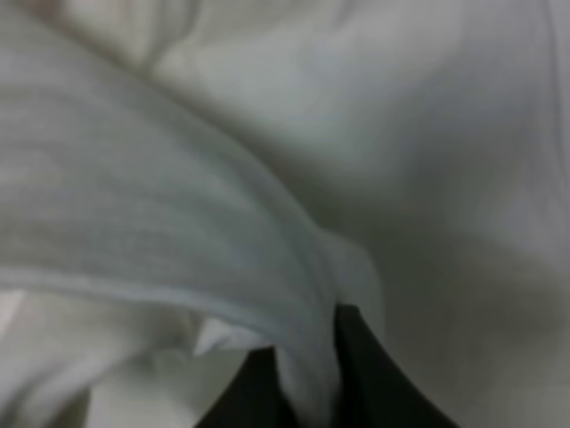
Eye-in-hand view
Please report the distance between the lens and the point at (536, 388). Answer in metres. 0.267
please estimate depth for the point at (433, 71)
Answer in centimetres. 23.7
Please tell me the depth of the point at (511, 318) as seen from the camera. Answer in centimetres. 25.9
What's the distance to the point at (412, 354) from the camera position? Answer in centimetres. 24.6
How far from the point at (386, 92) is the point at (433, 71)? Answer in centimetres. 2.3
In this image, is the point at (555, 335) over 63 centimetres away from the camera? no
